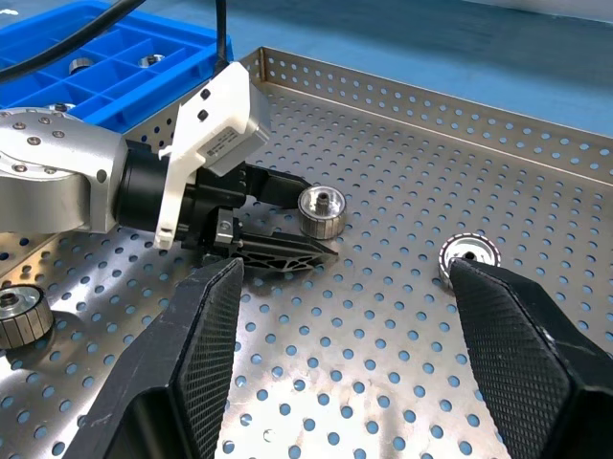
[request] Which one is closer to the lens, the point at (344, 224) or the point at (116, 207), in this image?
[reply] The point at (116, 207).
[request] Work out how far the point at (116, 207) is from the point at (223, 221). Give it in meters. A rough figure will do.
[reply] 0.06 m.
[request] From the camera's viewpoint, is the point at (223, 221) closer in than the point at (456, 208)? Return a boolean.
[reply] True
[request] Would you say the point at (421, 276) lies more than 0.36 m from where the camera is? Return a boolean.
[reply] False
